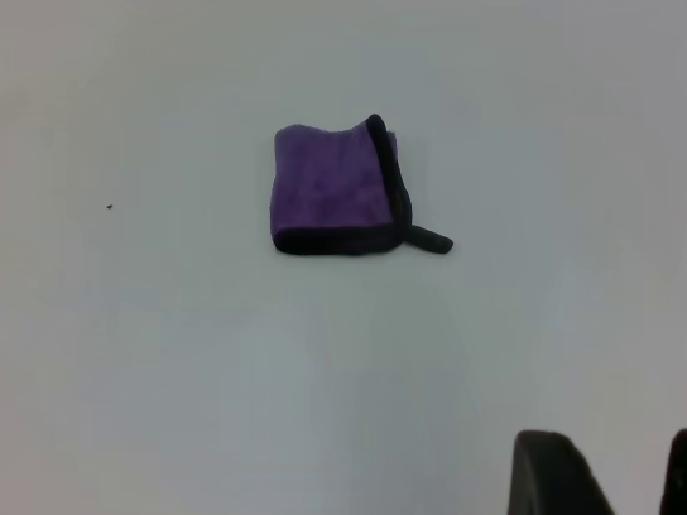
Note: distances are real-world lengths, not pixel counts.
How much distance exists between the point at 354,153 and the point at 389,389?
196 millimetres

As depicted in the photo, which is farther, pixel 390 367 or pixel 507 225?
pixel 507 225

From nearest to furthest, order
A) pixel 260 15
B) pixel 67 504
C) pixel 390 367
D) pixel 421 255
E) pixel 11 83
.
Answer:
pixel 67 504 → pixel 390 367 → pixel 421 255 → pixel 11 83 → pixel 260 15

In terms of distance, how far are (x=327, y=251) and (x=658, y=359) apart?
9.52 inches

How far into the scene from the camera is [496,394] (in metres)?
0.52

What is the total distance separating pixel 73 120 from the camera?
0.63 meters

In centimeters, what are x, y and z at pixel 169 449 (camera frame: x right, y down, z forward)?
(-11.0, 12.2, 48.2)

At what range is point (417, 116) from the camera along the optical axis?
656 millimetres

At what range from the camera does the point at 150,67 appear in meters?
0.67

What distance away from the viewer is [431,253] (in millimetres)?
579

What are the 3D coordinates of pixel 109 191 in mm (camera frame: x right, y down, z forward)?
(-181, -51, 592)

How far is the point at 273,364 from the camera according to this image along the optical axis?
20.45 inches

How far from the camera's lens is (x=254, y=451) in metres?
0.48

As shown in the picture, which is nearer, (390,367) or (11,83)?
(390,367)

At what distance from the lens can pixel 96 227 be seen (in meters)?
0.57

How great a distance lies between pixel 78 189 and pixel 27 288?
0.09 meters

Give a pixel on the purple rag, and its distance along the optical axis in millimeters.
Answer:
(332, 192), 587 millimeters

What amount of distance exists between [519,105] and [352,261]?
219 millimetres
